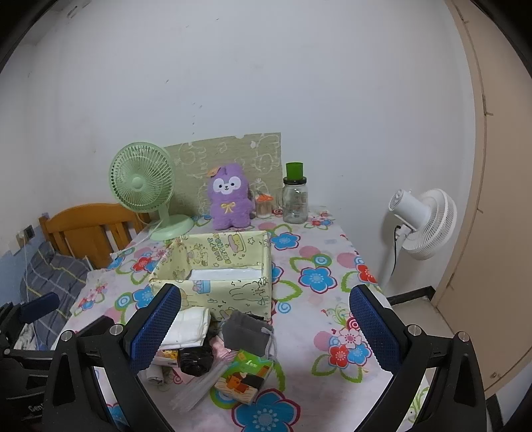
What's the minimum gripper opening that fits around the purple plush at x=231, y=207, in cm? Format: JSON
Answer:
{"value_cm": 12.1}
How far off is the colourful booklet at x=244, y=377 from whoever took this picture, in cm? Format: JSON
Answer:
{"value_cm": 20.8}
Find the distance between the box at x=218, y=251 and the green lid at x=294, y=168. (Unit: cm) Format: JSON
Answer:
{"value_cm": 32.4}
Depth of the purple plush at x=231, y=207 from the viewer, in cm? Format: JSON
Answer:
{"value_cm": 61.9}
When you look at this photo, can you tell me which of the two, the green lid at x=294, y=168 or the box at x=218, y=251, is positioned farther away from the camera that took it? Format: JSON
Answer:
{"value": "green lid"}
